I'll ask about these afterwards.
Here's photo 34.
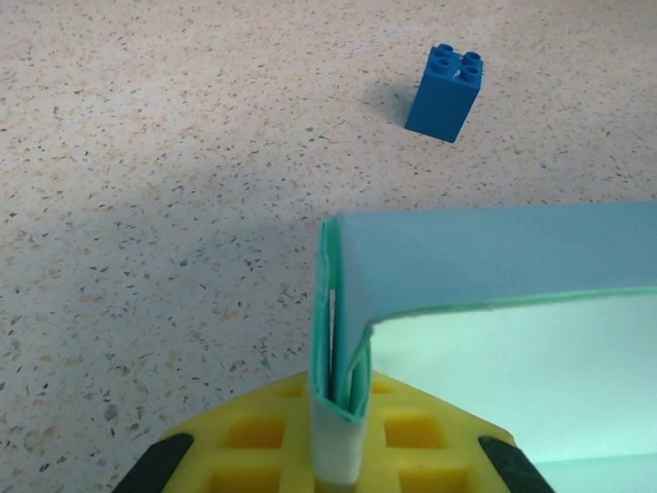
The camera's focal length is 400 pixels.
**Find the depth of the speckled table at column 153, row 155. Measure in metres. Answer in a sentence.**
The speckled table at column 153, row 155 has a depth from the camera of 0.206 m.

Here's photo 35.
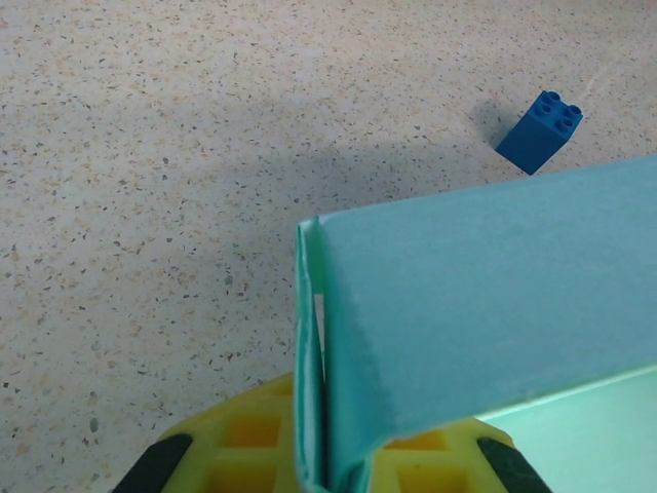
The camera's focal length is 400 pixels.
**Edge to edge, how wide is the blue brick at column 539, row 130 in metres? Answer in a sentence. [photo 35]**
The blue brick at column 539, row 130 has a width of 0.031 m.

